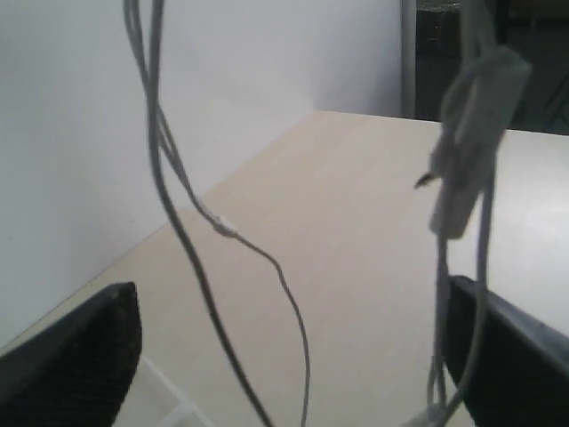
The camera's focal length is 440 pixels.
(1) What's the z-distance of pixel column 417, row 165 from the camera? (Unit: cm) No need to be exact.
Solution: 79 cm.
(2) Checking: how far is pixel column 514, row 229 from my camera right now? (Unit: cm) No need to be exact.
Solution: Around 60 cm.
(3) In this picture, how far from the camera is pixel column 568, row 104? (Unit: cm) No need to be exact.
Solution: 220 cm or so.
